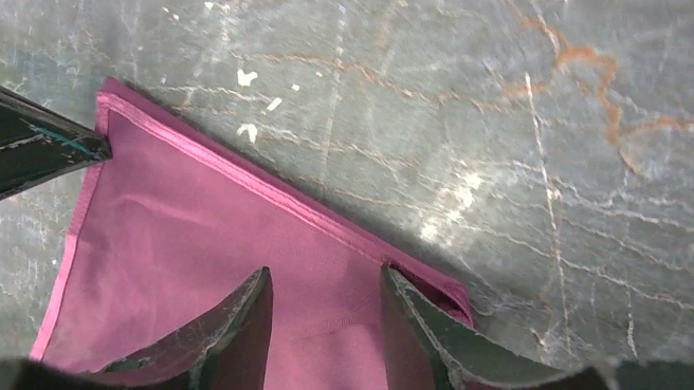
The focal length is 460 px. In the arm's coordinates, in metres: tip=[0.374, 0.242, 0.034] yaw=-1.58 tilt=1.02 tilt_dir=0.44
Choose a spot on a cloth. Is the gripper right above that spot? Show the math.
Cloth: pixel (187, 219)
Spot straight below the gripper: (362, 271)
Gap right in the picture ≈ -0.104 m
Gap up in the picture ≈ 0.019 m
Picture right, in the arm's axes = (cos(yaw), sin(yaw)) = (cos(-1.58), sin(-1.58)) = (-0.009, -1.000)
Picture up, in the arm's axes = (-sin(yaw), cos(yaw)) = (1.000, -0.009)
Move = gap right × picture right + gap up × picture up = -0.104 × (-0.009, -1.000) + 0.019 × (1.000, -0.009) = (0.020, 0.104) m
Goal = tip + move = (0.374, 0.242) + (0.020, 0.104) = (0.394, 0.346) m
Length of the move = √(0.020² + 0.104²) = 0.106 m
Lined up (within 0.02 m)? 0.106 ≥ 0.02, so no
